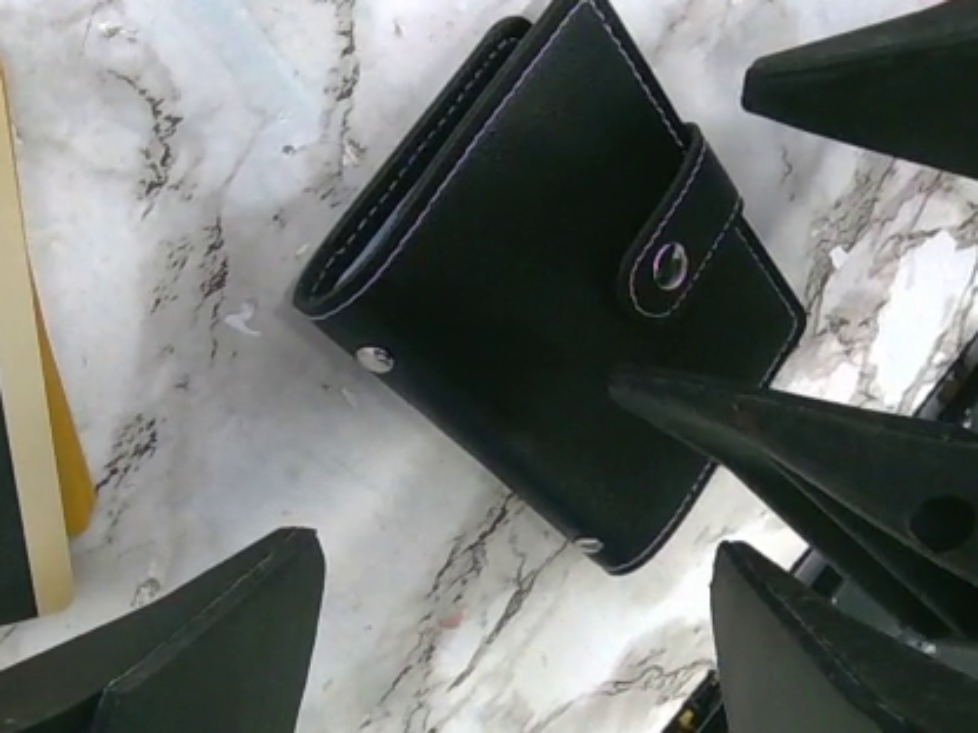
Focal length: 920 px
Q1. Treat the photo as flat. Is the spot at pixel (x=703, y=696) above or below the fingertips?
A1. In the photo, the spot at pixel (x=703, y=696) is below the fingertips.

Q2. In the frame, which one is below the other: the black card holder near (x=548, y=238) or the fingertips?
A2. In the frame, the fingertips are below the black card holder near (x=548, y=238).

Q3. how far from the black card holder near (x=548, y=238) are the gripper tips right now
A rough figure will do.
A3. Around 64 millimetres, I'd say.

